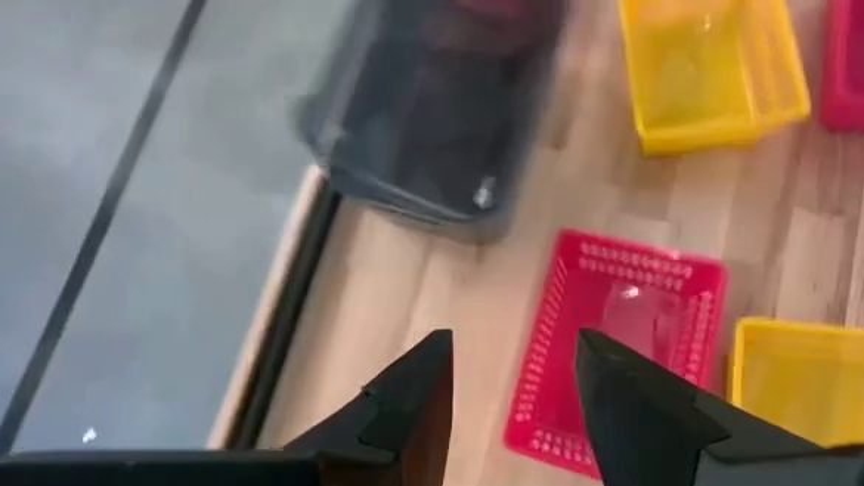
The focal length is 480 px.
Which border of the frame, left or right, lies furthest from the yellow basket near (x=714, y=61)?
Left
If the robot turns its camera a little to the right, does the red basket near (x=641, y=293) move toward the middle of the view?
Yes
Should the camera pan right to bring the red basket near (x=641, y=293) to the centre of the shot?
Yes
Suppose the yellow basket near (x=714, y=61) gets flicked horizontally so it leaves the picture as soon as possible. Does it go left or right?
Right
